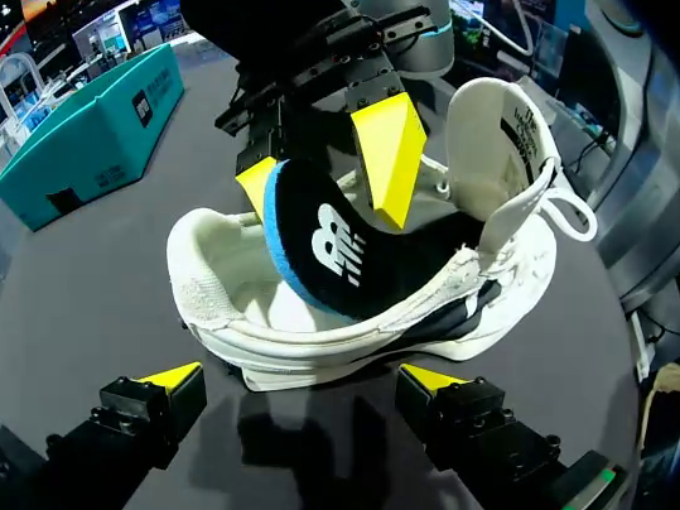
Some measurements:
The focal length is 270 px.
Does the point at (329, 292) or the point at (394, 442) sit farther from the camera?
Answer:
The point at (394, 442).
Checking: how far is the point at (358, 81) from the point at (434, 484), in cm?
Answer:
Approximately 24.7 cm.
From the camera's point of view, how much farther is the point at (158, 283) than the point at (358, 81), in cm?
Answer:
Approximately 9.7 cm.
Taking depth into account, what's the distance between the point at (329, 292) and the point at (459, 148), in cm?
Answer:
Approximately 9.2 cm.
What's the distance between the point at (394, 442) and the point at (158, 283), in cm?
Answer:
Approximately 23.6 cm.
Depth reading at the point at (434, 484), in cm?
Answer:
Approximately 12.7 cm.
